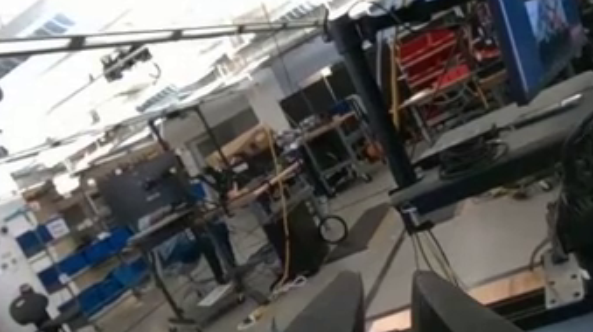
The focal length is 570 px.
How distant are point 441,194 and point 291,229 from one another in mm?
3753

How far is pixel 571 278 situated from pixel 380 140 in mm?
591

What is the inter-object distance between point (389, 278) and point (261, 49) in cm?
276.5

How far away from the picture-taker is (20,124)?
536.4cm

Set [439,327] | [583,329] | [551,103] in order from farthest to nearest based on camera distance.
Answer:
[551,103] → [583,329] → [439,327]

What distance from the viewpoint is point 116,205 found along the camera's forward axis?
5.111 meters

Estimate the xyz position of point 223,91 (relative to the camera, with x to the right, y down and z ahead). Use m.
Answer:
(-0.684, -0.697, 5.474)

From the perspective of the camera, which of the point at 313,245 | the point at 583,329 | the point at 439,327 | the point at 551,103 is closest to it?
the point at 439,327

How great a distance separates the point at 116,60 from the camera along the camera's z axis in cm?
541.7

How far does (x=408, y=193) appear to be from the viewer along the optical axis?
1245 millimetres

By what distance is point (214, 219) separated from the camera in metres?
5.124

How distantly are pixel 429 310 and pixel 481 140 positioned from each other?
1197mm

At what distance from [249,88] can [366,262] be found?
215.1 cm

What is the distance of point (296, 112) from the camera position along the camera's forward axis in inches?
216.89

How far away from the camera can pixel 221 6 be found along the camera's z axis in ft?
17.713

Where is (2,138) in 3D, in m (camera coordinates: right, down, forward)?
(-2.665, -0.239, 5.346)

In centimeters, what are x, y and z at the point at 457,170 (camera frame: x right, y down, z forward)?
(34.6, 1.0, 119.7)

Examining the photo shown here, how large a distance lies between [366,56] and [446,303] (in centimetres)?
119.7

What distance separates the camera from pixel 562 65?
1223mm

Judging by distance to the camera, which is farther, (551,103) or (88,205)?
(88,205)

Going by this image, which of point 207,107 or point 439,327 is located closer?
point 439,327

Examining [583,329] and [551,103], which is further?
[551,103]

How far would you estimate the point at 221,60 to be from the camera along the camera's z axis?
18.185 feet
